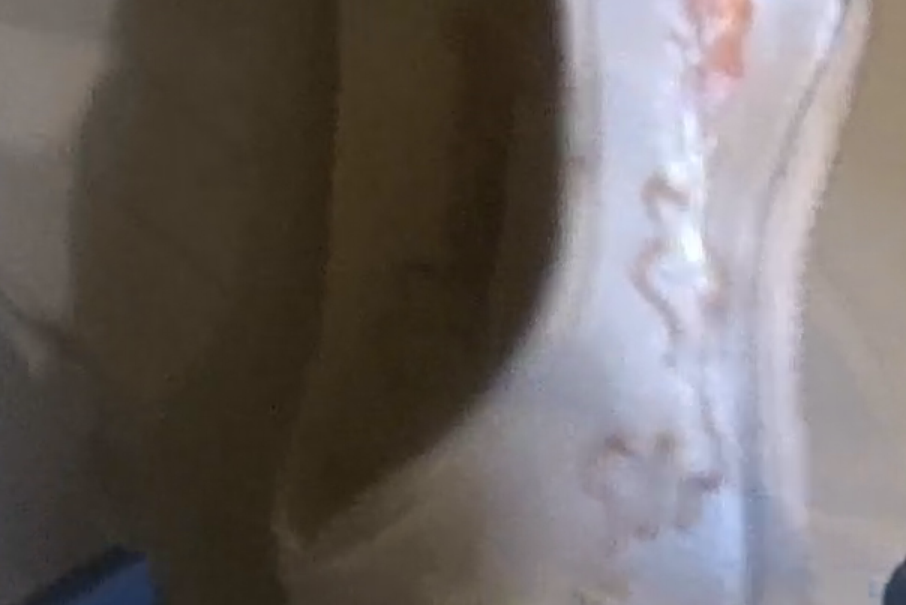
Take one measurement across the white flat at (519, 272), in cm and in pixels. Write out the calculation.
Physical size ≈ 8.1 cm
Edge pixels: (328, 250), (800, 306)
Size in pixels = √((800 - 328)² + (306 - 250)²) = 475 px
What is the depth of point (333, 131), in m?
0.207
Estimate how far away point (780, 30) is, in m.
0.195
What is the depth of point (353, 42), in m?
0.194
